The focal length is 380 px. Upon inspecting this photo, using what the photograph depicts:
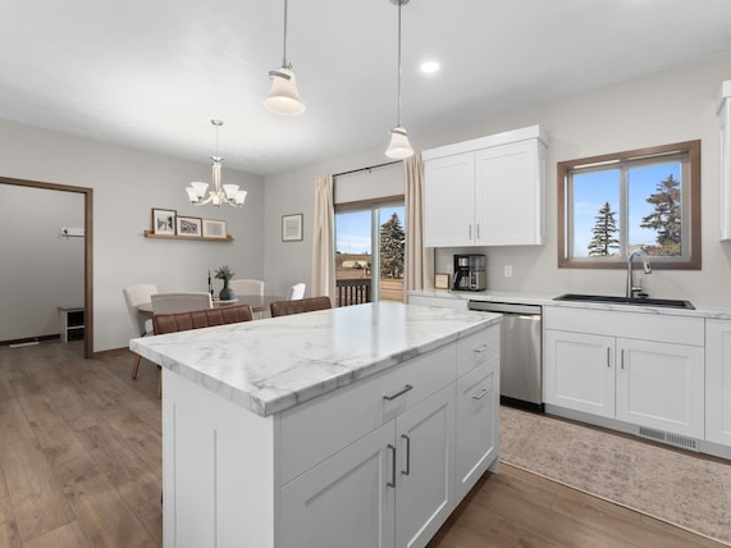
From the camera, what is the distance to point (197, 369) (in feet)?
3.57

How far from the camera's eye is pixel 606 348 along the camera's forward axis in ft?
8.24

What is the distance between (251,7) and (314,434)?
2.35 m

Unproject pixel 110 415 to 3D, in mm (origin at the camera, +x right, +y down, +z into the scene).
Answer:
(-1932, 1076, 2964)

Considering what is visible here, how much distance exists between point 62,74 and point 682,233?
4951mm

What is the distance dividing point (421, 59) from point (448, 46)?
0.23 m

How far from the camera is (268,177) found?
249 inches

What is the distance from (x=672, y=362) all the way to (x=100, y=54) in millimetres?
4343

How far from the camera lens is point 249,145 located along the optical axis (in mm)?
4717

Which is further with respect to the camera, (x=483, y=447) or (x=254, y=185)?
(x=254, y=185)

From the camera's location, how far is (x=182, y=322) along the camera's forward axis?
186 cm

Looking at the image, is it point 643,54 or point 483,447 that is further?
point 643,54

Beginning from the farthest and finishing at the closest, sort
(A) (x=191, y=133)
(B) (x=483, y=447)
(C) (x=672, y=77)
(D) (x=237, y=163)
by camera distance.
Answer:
(D) (x=237, y=163), (A) (x=191, y=133), (C) (x=672, y=77), (B) (x=483, y=447)

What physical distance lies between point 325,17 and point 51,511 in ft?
9.73

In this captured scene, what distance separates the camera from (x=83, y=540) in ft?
5.48

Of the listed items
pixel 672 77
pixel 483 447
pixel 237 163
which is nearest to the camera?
pixel 483 447

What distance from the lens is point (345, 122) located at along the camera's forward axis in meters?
3.93

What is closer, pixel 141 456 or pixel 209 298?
pixel 141 456

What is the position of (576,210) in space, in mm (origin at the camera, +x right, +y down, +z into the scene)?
(1877, -563, 3258)

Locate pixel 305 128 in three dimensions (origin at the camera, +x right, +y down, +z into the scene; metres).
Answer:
(-0.64, -1.58, 4.12)

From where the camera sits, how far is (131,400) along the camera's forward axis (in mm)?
3285

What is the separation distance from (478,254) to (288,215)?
3.30 m

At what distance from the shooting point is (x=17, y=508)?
188 cm
